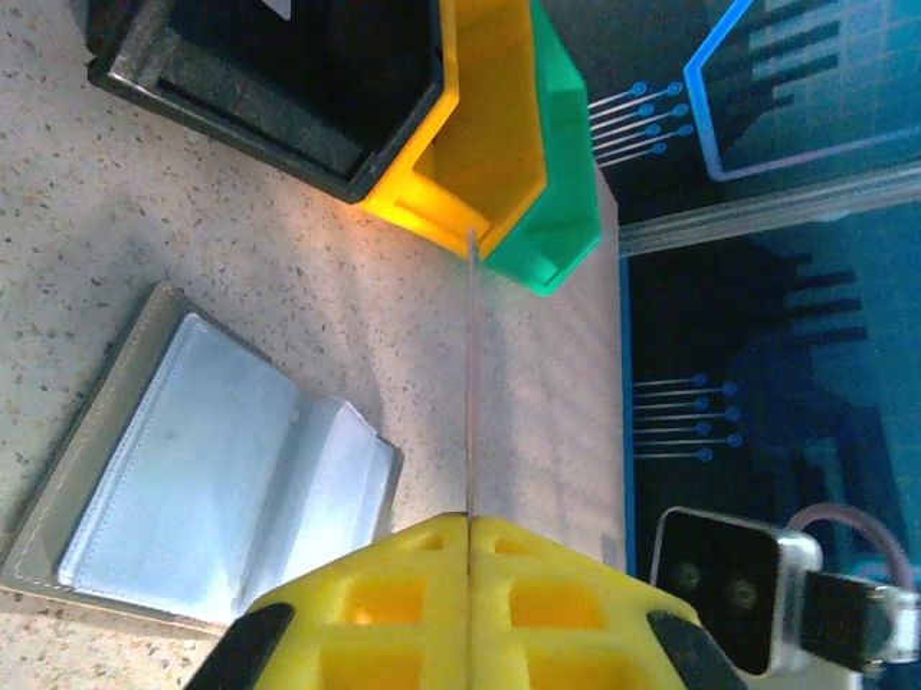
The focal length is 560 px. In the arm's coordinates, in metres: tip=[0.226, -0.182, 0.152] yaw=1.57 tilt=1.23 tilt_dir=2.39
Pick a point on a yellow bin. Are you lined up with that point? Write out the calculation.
Yellow bin: pixel (471, 168)
Where the gripper would land if lowered vertically: (36, 528)
Offset right in the picture: about 0.196 m
Offset up in the picture: about 0.221 m
Picture right, in the arm's axes = (cos(yaw), sin(yaw)) = (cos(1.57), sin(1.57)) = (0.001, 1.000)
Picture up, in the arm's axes = (-sin(yaw), cos(yaw)) = (-1.000, 0.001)
Move = offset right * picture right + offset up * picture up = 0.196 * (0.001, 1.000) + 0.221 * (-1.000, 0.001) = (-0.221, 0.196) m
Goal = tip + move = (0.226, -0.182) + (-0.221, 0.196) = (0.005, 0.014) m
Length of the move = sqrt((-0.221)^2 + 0.196^2) = 0.295 m
Lined up (within 0.02 m)? 0.295 >= 0.02, so no
